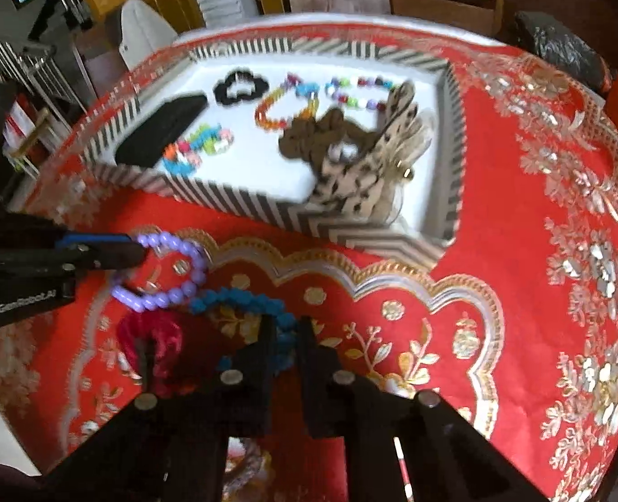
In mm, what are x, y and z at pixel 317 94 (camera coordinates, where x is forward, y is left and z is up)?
(242, -12, 154)

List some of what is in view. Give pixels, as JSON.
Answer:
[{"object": "blue bead bracelet", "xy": [244, 301]}]

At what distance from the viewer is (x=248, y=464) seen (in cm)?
10.9

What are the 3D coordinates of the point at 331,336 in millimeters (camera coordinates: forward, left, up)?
(143, -12, -46)

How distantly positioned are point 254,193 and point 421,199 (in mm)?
111

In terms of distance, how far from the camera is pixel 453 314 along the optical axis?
14.1 centimetres

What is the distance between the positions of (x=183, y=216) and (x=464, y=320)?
0.20 metres

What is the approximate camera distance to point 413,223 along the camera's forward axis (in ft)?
0.55

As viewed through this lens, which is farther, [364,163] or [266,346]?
[364,163]

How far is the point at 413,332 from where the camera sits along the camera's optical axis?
139mm

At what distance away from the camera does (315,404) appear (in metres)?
0.07

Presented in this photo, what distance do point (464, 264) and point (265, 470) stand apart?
0.16 metres

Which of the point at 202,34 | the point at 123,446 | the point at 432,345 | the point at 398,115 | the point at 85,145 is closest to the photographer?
the point at 123,446

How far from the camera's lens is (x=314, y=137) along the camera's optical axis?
0.611ft

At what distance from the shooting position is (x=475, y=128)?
0.21 m

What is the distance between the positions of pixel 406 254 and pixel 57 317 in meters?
0.28

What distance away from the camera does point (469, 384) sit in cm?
12.1

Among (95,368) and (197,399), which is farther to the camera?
(95,368)
